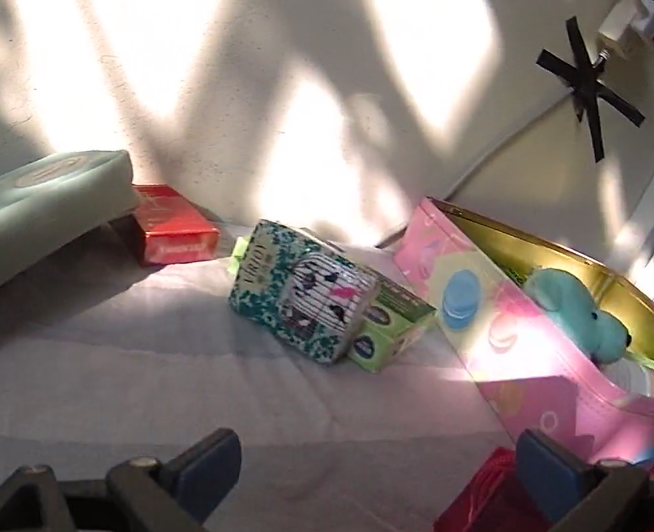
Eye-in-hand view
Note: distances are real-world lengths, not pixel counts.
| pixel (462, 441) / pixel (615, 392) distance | 3.5 inches |
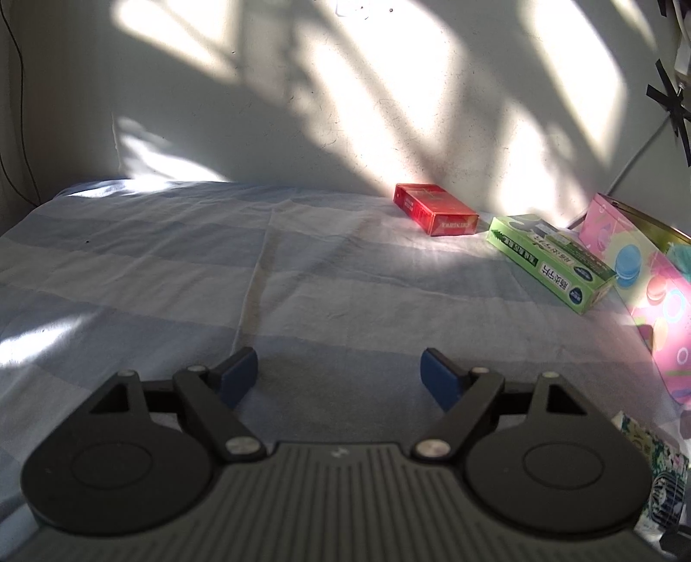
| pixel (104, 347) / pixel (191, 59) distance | 12.5 inches |
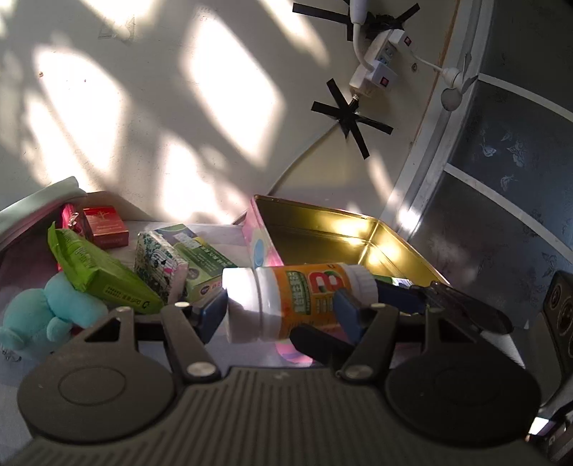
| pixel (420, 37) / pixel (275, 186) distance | 20.0 inches |
